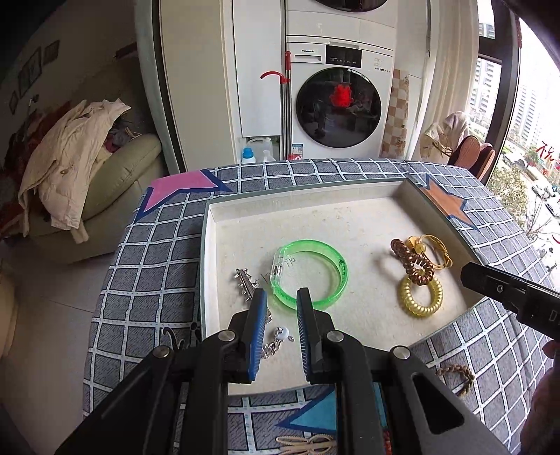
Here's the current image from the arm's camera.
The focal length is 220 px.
Okay, how far behind the white tray at pixel (210, 245) does the spot at (315, 113) sit (centimetres)?
80.0 centimeters behind.

The spot at pixel (245, 284) and the washing machine at pixel (340, 105): which one is nearer to the camera?
Closer: the spot at pixel (245, 284)

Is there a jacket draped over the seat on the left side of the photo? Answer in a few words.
Yes, a beige one

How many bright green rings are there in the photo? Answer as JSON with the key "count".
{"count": 1}

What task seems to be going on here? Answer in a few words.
Sorting small accessories

What depth would a depth sensor at the camera report for the spot at (288, 53) (centimetres)?
The spot at (288, 53) sits about 66.3 centimeters away.

